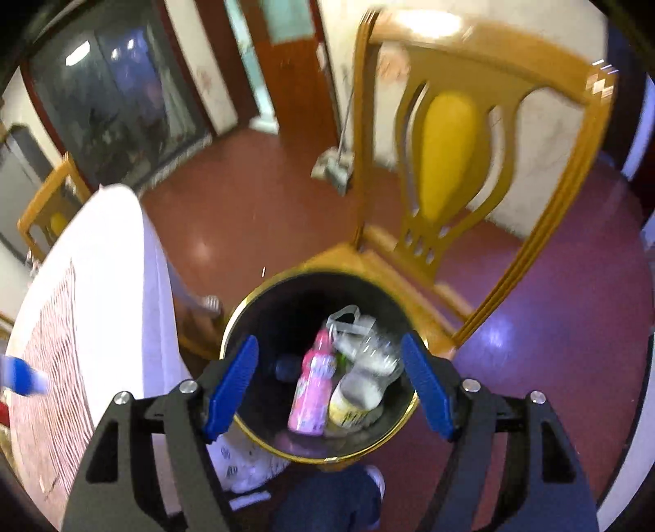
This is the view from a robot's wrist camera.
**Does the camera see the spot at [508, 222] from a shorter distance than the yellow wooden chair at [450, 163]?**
no

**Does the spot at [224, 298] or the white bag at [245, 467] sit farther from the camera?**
spot at [224, 298]

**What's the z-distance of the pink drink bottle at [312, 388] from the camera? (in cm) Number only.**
33.8

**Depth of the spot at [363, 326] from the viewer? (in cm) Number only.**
35.2

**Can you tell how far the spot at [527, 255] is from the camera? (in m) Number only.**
0.269

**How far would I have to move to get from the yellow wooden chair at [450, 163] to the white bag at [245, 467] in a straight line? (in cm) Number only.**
53.7

